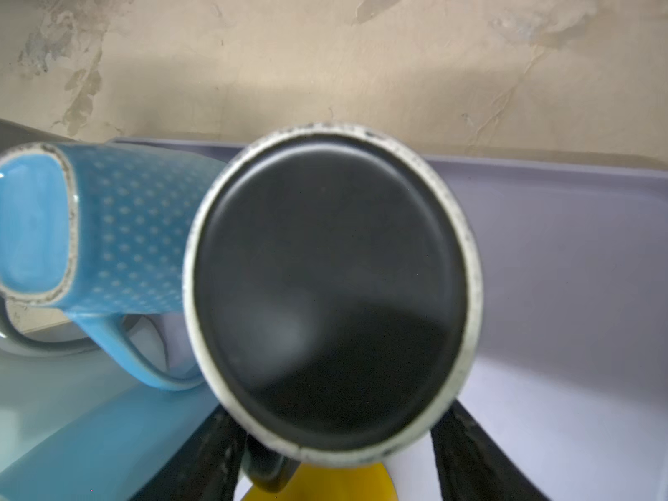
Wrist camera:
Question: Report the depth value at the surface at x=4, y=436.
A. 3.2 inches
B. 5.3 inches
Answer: B

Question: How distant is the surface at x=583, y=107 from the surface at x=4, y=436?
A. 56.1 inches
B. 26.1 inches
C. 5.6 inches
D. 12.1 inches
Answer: D

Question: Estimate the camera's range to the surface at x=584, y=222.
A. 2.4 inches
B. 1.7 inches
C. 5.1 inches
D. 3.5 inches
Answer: C

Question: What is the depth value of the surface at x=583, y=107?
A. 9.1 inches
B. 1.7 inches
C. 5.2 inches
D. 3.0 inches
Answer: C

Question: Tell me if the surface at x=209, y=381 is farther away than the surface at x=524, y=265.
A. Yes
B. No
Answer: B

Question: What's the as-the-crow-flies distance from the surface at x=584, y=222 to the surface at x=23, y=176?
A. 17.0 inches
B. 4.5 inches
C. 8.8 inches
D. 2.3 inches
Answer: C

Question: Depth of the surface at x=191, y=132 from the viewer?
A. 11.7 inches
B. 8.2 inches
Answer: B

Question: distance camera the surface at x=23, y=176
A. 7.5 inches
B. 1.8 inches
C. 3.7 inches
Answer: C

